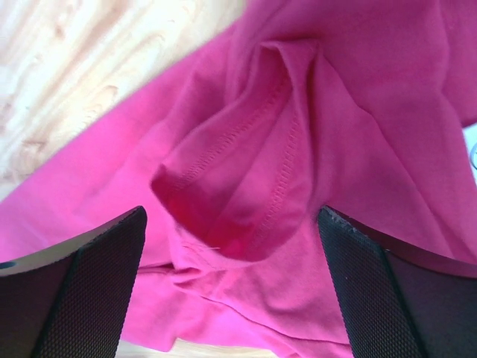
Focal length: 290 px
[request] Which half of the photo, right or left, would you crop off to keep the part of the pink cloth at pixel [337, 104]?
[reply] Left.
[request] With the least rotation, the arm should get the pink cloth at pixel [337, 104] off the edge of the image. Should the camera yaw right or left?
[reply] Left.
